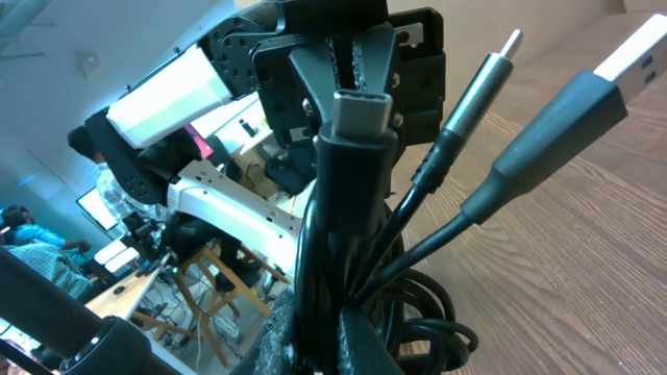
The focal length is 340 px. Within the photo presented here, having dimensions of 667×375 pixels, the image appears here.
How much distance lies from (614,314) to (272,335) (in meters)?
0.403

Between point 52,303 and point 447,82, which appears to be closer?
point 52,303

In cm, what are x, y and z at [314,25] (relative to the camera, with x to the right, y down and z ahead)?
(-0.8, -7.9, 16.6)

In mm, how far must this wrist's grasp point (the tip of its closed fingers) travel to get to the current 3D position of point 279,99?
124

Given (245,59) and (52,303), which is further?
(245,59)

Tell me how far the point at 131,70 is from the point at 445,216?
3973mm

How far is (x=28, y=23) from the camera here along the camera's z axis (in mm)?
3241

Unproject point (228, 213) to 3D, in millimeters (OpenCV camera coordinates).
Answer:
(-129, 34, 427)

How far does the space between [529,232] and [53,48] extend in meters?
4.500

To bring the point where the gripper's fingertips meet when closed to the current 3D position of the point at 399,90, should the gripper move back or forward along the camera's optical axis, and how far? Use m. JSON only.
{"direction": "forward", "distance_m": 0.085}

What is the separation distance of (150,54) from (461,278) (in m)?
3.995

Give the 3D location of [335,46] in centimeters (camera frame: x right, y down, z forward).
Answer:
(0.2, -6.5, 15.8)

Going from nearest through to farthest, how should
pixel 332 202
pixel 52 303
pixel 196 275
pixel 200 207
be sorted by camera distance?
1. pixel 332 202
2. pixel 52 303
3. pixel 200 207
4. pixel 196 275

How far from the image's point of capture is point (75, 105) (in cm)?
359.8

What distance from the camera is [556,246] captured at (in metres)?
0.426

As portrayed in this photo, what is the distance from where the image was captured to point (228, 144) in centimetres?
371.7

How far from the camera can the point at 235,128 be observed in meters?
3.717

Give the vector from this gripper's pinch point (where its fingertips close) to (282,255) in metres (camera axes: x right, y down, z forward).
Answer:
(-0.060, 0.054, 0.334)

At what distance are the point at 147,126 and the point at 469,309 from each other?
439mm

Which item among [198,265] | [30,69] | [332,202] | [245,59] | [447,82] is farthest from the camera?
[30,69]

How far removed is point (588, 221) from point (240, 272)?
210.4cm

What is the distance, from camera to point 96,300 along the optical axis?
1.827m

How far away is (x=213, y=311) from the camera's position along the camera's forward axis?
217.8 cm

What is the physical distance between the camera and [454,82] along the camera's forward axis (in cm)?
91.7

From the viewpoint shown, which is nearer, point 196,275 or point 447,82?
point 447,82

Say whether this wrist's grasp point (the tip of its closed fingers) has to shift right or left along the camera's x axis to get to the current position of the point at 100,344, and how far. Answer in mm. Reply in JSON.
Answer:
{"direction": "left", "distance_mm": 110}

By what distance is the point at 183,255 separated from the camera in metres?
1.802
